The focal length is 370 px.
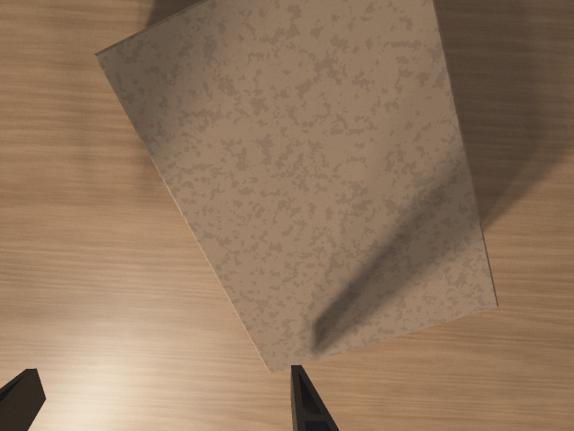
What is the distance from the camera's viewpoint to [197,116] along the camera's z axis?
0.314 feet

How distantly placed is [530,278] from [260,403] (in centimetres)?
13.3

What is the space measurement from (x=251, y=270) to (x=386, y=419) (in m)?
0.128

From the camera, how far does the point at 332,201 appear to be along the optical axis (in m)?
0.107

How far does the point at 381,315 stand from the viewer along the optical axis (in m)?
0.123

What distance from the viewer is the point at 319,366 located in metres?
0.174

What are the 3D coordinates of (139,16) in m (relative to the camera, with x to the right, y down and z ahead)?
(-0.047, -0.062, 0.114)

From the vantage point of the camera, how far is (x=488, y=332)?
169 mm

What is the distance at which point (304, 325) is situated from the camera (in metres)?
0.124

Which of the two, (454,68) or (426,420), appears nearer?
(454,68)

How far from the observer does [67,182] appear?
134 mm

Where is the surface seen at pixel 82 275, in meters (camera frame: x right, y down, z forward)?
(-0.086, 0.025, 0.150)

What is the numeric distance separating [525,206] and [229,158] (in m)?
0.115

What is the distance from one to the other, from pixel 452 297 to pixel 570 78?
3.20 inches

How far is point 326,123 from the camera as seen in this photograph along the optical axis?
9.8cm
